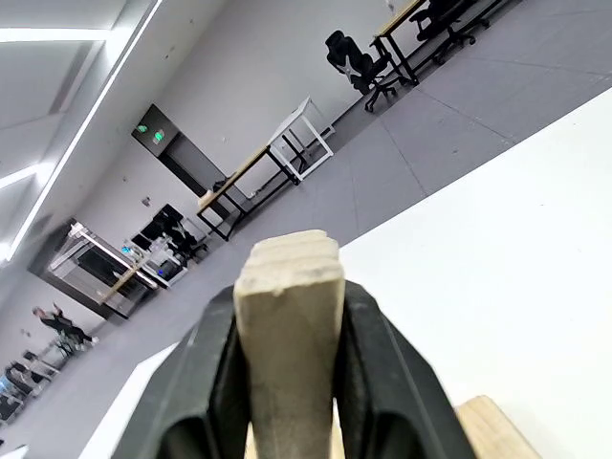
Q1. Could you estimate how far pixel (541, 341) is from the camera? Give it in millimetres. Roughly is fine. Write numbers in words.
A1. Two hundred thirty-one millimetres.

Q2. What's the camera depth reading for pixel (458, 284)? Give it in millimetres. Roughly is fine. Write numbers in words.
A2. Three hundred twenty millimetres.

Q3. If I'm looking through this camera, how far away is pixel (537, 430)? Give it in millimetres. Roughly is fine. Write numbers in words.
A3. One hundred ninety-seven millimetres.

